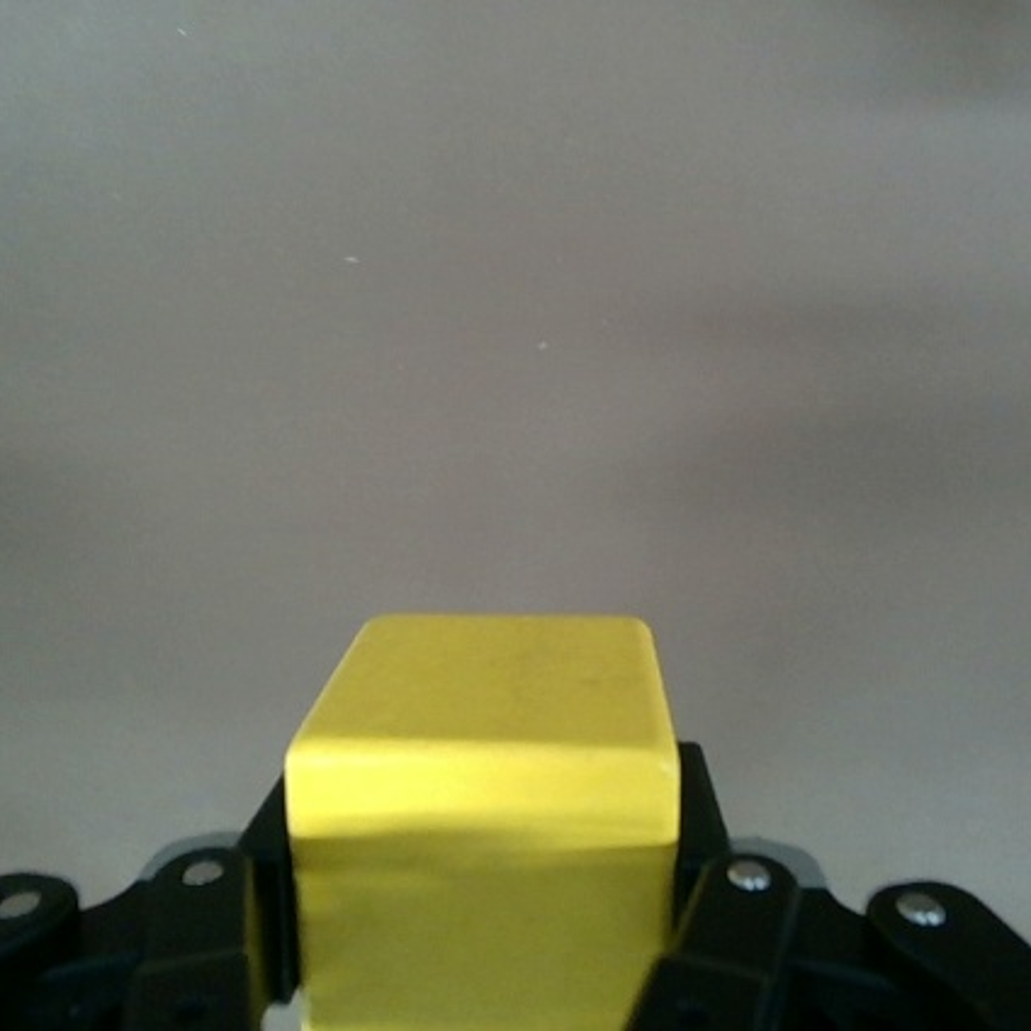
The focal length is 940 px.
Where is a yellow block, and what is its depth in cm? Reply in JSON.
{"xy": [480, 776], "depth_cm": 11.7}
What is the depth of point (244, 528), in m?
0.599
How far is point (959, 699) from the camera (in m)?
0.702
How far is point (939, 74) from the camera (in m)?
0.543
